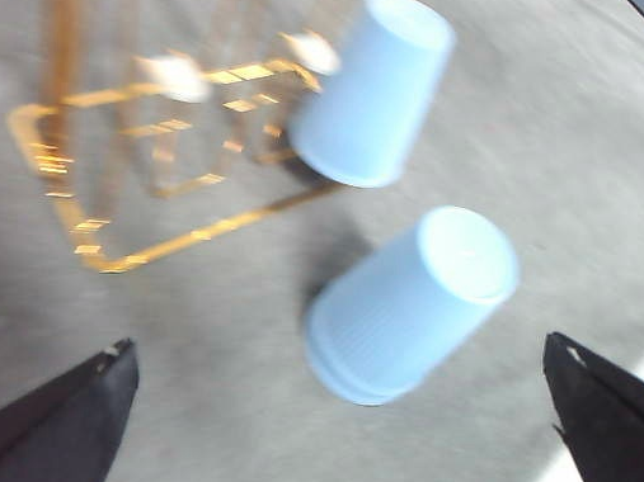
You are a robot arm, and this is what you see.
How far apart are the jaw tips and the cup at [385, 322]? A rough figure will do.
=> Around 19 centimetres to the cup at [385, 322].
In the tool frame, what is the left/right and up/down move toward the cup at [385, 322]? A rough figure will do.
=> It's 2 centimetres right and 9 centimetres down in the gripper's frame.
